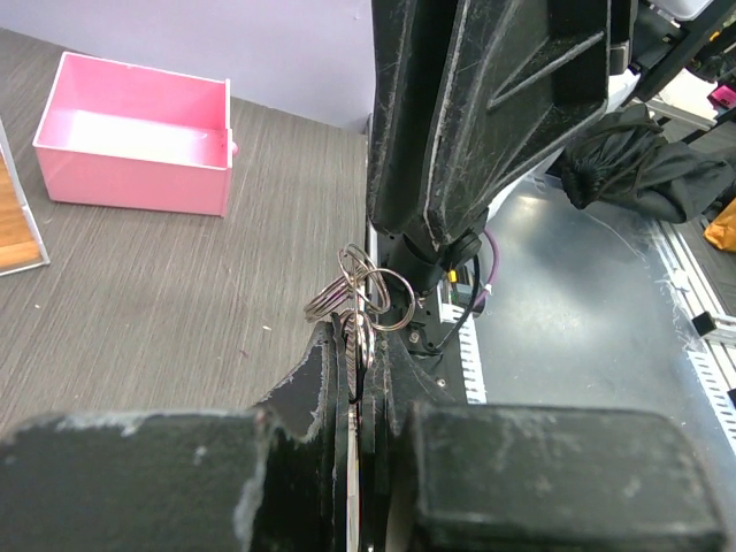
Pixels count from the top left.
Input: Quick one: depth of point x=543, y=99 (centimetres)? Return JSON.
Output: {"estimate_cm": 13.6}
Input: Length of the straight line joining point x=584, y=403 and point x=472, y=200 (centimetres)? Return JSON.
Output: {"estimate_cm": 47.5}
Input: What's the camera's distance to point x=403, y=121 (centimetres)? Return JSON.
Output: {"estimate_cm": 12.4}
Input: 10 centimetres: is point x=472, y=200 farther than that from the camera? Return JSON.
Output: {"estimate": true}
